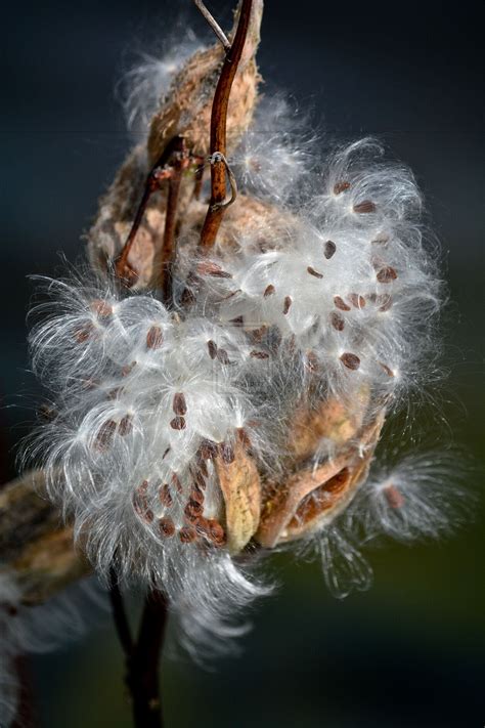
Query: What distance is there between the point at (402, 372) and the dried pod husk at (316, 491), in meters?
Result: 0.042
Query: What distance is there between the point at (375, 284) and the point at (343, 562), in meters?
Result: 0.101
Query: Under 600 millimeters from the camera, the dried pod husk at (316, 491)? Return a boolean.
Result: true
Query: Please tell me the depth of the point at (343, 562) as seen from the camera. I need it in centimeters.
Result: 41.4
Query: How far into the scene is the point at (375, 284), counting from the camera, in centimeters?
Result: 36.3
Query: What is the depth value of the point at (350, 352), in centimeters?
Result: 35.8
